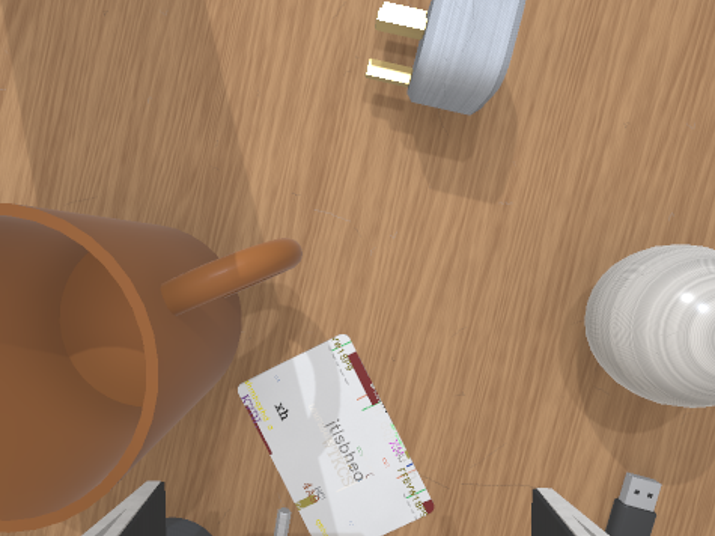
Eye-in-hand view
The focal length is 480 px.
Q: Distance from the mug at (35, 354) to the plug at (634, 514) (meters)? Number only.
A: 0.248
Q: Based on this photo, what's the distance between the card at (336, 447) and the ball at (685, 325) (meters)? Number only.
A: 0.135
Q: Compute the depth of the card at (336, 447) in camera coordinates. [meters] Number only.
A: 0.206
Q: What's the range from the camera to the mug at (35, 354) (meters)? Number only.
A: 0.179
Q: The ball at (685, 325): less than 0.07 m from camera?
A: Nope.
